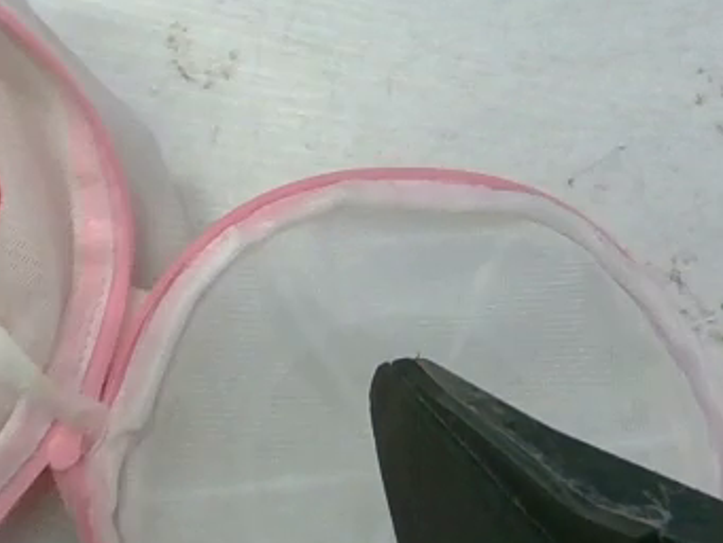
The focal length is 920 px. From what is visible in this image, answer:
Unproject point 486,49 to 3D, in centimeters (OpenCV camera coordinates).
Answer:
(3.5, -6.6, 28.8)

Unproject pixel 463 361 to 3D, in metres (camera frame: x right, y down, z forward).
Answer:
(0.026, 0.025, 0.265)

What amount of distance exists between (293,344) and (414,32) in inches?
4.21

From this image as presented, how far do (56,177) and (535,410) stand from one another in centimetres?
14.4

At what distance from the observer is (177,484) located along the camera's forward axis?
0.228 meters

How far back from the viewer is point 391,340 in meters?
0.256

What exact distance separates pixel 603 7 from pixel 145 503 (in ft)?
0.645

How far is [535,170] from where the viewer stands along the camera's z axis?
28.1 centimetres

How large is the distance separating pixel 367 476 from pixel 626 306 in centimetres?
8.6

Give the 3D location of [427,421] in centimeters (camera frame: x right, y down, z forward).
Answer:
(0.8, 2.0, 13.1)

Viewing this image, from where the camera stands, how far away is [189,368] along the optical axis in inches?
8.93

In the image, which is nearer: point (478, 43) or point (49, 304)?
point (49, 304)

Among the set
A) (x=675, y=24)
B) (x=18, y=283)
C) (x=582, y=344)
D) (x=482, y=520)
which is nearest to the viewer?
(x=482, y=520)

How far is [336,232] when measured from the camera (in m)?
0.247

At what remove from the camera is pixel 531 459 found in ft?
0.341

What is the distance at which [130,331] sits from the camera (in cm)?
21.4

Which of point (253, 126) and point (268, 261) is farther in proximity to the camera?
point (253, 126)

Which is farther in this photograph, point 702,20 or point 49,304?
point 702,20

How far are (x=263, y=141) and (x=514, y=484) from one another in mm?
189

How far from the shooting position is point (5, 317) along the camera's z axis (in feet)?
0.649

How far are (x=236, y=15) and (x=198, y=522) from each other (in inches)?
6.02

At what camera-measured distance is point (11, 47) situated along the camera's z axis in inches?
7.74

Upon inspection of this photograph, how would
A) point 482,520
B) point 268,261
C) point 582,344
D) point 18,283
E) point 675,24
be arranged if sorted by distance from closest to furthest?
point 482,520, point 18,283, point 268,261, point 582,344, point 675,24
